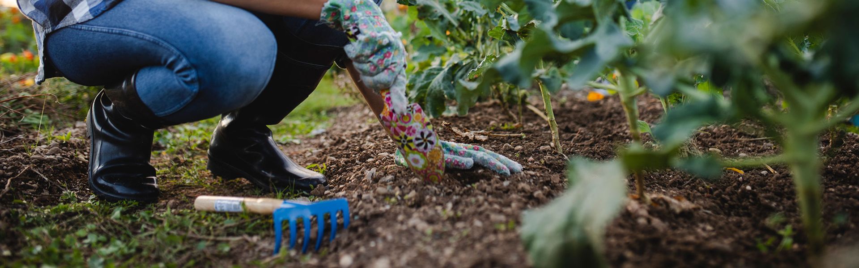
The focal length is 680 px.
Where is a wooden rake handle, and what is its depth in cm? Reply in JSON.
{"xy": [237, 204], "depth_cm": 122.0}
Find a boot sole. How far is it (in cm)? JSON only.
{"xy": [239, 173], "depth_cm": 148.2}
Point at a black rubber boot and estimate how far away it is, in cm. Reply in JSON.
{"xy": [267, 109], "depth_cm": 148.4}
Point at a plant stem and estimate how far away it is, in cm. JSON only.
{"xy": [806, 185], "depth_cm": 88.2}
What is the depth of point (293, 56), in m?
1.369
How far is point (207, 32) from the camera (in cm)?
116.3
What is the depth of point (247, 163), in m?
1.464
